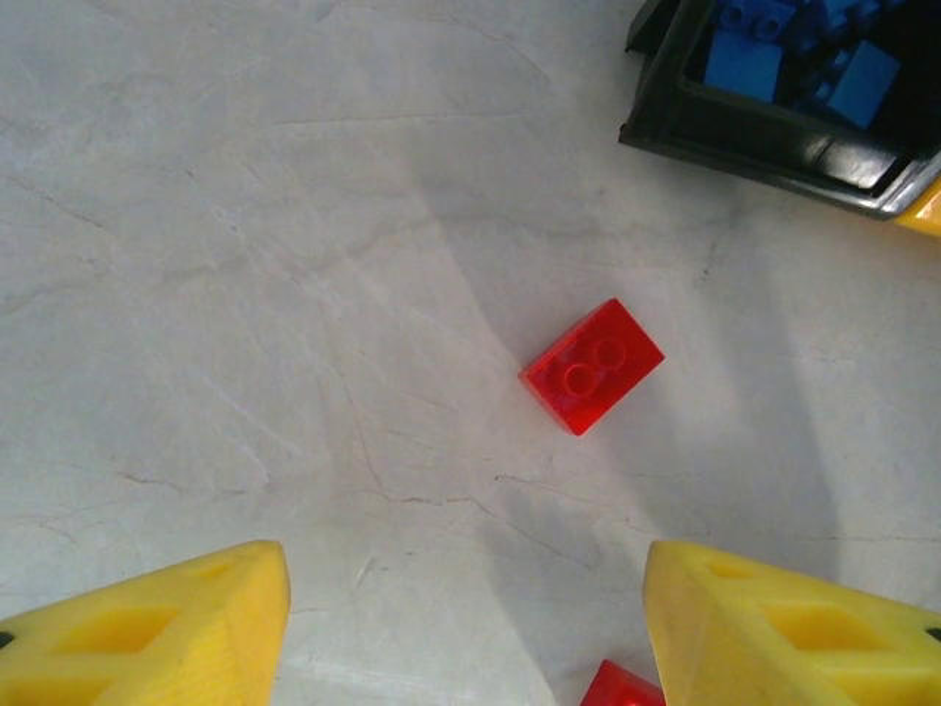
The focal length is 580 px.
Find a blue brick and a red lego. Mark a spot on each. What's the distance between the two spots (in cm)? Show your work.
Blue brick: pixel (743, 65), depth ≈ 24.0 cm
Red lego: pixel (606, 353), depth ≈ 22.6 cm
Gap across the image ≈ 13.6 cm
Depth gap = 24.0 - 22.6 = 1.4 cm
Total distance = √(gap across the image² + depth gap²) = √(13.6² + 1.4²) = 13.7 cm
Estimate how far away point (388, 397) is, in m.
0.238
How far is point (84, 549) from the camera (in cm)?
22.3
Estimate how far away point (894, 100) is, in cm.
23.2
